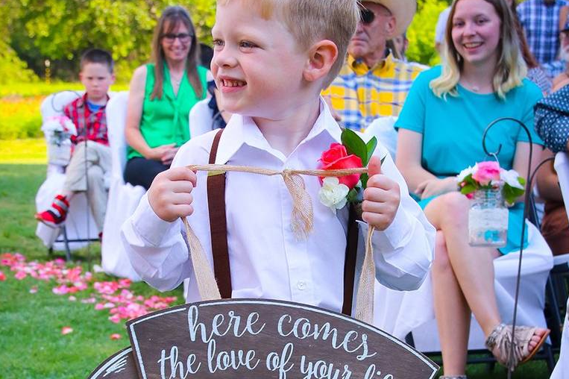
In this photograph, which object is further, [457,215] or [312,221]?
[457,215]

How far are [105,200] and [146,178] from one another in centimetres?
138

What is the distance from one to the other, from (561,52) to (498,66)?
161 inches

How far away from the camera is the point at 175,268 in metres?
1.97

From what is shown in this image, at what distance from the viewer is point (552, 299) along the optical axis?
4.13 meters

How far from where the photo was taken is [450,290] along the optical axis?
368cm

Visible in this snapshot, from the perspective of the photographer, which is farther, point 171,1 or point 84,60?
point 171,1

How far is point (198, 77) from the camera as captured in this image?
666 cm

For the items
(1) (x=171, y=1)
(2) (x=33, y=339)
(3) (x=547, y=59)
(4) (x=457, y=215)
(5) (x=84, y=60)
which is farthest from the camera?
(1) (x=171, y=1)

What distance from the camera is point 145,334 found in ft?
5.30

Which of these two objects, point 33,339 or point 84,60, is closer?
point 33,339

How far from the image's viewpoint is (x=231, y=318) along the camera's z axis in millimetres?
1645

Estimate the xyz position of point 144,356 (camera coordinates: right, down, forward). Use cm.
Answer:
(-26, 31, 161)

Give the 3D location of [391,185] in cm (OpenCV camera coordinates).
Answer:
(23, -1, 186)

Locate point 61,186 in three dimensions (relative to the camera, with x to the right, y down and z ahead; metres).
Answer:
(-1.91, -0.02, 7.46)

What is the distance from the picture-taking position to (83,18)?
25832 millimetres

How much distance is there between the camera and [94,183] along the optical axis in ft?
24.1

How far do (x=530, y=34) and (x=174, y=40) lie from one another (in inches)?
186

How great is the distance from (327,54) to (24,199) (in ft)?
34.5

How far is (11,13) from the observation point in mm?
34165

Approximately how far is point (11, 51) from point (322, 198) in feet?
122

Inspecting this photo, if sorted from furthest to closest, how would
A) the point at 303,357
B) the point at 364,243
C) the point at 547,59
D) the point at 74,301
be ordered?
1. the point at 547,59
2. the point at 74,301
3. the point at 364,243
4. the point at 303,357

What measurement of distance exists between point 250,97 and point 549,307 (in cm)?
291
